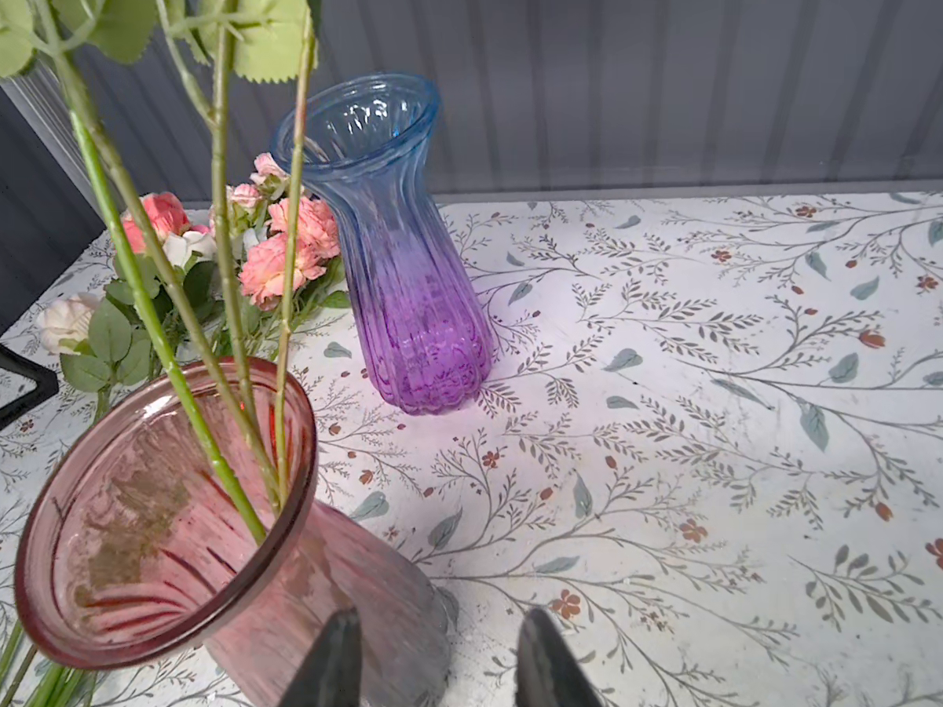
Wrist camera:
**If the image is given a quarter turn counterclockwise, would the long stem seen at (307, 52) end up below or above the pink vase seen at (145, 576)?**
Above.

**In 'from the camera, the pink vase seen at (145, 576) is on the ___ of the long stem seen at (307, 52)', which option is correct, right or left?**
Left.

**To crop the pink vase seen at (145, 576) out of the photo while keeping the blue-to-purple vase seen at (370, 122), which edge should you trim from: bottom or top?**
Bottom.

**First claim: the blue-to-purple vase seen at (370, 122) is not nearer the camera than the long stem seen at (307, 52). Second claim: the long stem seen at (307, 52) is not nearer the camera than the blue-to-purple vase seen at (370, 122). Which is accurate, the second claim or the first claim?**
The first claim.

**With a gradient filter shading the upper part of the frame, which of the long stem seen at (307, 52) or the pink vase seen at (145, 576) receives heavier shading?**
The long stem.

